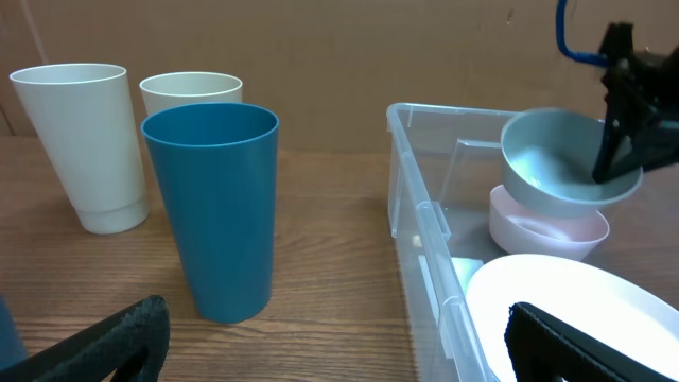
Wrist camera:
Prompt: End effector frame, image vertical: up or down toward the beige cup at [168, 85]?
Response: Looks like up.

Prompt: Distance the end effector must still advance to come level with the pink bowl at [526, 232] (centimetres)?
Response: Still 22.4cm.

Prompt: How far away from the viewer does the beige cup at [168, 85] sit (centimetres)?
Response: Estimated at 33.1cm.

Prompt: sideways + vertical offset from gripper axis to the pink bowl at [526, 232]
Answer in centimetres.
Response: You'd move 18.9cm to the right and 11.8cm down.

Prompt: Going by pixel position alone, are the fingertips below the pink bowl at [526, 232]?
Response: Yes.

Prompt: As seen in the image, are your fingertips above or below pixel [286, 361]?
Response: The fingertips appear above pixel [286, 361] in the image.

